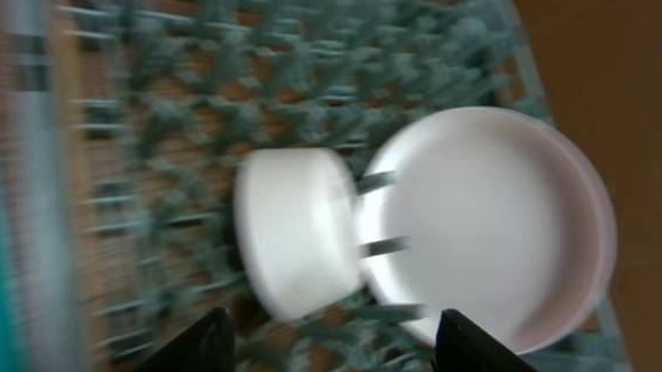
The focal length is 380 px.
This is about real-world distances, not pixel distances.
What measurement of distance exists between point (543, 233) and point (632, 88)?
38.7 centimetres

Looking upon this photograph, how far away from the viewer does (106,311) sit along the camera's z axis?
0.770 ft

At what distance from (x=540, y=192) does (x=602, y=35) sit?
1.327 feet

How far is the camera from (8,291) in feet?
0.703

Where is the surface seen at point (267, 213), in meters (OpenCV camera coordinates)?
(-0.035, 0.016, 0.209)

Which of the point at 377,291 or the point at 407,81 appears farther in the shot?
the point at 407,81

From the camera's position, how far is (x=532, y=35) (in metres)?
0.590

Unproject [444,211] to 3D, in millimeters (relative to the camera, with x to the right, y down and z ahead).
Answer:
(92, 21, 304)

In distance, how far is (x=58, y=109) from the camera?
0.179m

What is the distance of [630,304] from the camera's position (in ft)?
1.764

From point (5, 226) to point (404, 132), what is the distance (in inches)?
10.73

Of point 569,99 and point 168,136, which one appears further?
point 569,99

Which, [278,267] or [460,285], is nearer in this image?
[278,267]

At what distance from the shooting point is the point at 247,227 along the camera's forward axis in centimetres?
20.3

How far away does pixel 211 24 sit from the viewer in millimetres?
327

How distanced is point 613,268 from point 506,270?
0.402 m

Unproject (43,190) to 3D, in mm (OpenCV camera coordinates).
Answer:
(-126, 2, 165)

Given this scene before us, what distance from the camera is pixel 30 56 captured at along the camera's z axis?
177mm

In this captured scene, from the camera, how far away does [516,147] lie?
0.270 meters

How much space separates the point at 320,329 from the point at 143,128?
0.691 feet

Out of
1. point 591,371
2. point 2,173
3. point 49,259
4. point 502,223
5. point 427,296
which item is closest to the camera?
point 49,259

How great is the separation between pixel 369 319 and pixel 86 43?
11.95 inches

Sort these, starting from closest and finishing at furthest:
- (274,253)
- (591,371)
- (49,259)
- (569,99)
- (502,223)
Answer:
(49,259)
(274,253)
(502,223)
(591,371)
(569,99)
